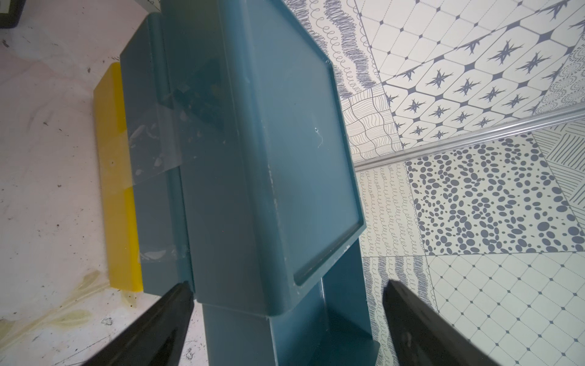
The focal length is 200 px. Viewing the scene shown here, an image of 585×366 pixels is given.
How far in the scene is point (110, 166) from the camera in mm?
202

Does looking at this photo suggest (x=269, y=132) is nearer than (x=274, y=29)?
Yes

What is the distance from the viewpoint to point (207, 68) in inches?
4.79

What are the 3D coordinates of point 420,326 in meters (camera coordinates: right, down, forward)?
(0.046, 0.049, 0.072)

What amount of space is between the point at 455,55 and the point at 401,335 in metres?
0.550

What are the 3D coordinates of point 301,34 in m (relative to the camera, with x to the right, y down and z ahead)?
(0.013, -0.132, 0.202)

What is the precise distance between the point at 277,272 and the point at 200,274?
0.058 m

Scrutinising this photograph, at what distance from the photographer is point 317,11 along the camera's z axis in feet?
1.146

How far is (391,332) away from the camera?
0.092m

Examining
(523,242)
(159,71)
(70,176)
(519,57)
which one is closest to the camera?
(159,71)

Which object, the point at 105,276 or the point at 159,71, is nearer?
the point at 159,71

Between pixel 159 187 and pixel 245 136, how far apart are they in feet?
0.289

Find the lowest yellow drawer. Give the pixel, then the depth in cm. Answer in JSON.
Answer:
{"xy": [117, 190], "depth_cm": 19.3}

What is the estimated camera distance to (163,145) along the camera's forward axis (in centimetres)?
14.8

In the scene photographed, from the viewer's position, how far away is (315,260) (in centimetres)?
13.8

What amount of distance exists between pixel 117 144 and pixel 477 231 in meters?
0.871

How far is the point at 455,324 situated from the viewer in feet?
1.951

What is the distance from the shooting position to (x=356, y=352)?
23.8cm
